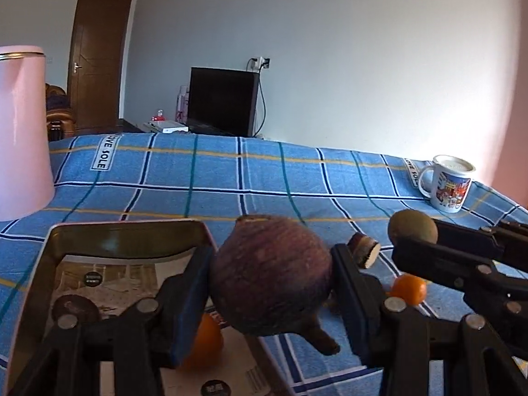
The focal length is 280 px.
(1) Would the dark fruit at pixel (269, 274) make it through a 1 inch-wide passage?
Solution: No
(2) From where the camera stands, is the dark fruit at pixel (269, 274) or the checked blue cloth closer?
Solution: The dark fruit
